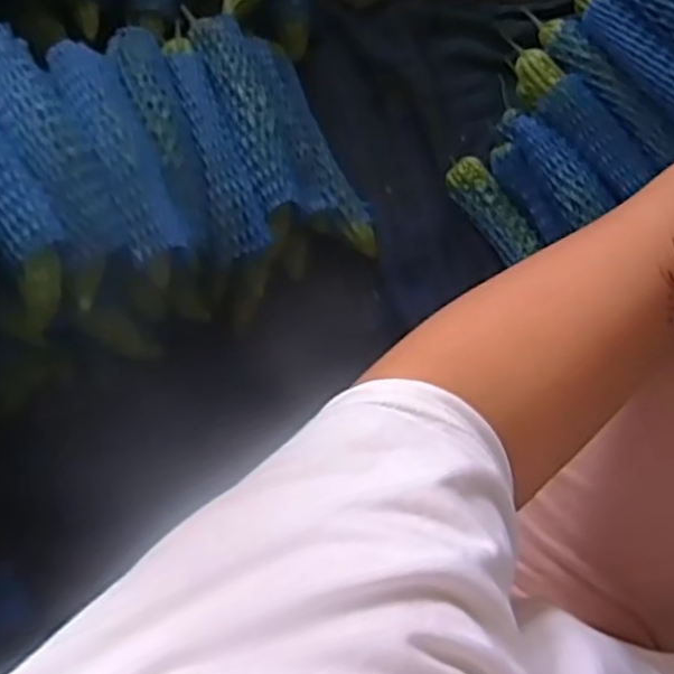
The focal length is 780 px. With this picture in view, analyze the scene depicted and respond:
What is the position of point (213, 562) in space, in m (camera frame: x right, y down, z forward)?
(-0.029, 0.056, 0.214)

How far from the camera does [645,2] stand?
2.187 ft

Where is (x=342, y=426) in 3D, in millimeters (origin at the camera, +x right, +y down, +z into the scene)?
(4, 28, 267)

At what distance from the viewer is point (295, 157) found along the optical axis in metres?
0.796

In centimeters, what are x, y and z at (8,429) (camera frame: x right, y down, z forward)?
(-29.8, 8.0, 82.4)

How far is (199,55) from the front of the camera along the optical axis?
81.6 cm

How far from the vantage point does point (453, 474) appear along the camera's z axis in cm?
24.6

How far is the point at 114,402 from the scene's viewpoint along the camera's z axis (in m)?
0.855

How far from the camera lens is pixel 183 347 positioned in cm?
85.6

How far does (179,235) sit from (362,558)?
20.99 inches

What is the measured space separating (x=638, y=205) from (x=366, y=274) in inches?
20.70

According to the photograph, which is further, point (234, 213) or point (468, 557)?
point (234, 213)

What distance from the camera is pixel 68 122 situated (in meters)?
0.704

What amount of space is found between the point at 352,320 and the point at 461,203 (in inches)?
6.84

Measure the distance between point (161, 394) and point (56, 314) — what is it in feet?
0.664

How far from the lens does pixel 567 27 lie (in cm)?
74.2

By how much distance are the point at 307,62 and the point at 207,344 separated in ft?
1.143

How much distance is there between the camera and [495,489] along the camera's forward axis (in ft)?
0.866

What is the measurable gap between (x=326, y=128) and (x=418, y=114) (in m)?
0.108
